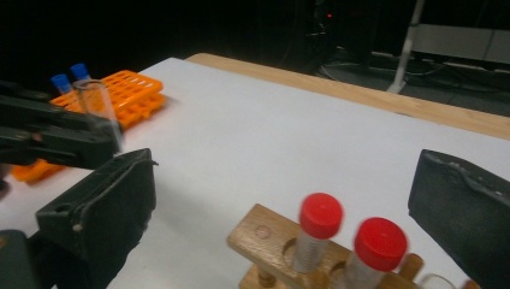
1. dist the red cap near [321, 214] to the blue cap near [78, 69]? A rough figure will do.
15 inches
2. From where the camera stands, is the blue cap near [78, 69] or the red cap near [321, 214] closer?
the red cap
